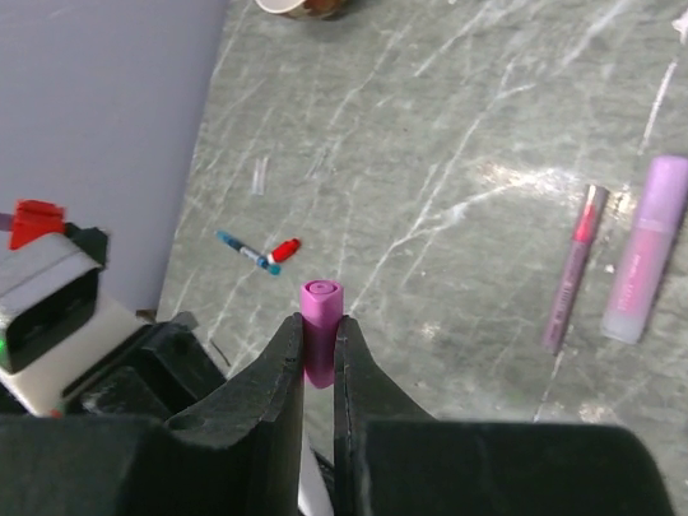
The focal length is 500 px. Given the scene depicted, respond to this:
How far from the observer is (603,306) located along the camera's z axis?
0.335 meters

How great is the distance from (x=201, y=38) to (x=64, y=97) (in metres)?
0.189

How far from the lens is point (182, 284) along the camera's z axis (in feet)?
2.138

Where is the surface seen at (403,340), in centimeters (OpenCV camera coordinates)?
(5.1, 7.2, 43.3)

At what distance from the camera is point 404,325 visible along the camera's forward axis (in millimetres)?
433

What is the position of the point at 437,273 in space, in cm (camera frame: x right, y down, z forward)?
(7.8, 1.3, 41.7)

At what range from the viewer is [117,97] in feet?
1.955

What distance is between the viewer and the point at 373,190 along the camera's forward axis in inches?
18.25

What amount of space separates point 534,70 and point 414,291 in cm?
19.5

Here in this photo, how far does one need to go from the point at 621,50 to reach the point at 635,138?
0.204ft

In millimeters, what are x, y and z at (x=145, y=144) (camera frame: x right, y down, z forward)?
(-253, -145, 637)

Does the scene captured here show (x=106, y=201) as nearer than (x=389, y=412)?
No

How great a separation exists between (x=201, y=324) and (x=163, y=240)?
0.150 m

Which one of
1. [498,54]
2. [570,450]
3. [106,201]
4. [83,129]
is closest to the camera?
[570,450]

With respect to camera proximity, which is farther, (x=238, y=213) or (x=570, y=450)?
(x=238, y=213)

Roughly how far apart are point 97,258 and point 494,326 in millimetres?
286

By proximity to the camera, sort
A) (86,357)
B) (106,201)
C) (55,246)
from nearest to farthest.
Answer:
(55,246)
(86,357)
(106,201)

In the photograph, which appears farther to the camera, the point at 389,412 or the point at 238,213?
the point at 238,213

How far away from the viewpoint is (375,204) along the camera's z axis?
46.1cm

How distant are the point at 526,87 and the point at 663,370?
0.219 m

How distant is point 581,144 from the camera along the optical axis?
0.351m

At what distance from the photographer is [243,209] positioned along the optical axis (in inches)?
22.90

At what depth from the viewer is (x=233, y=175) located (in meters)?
0.596
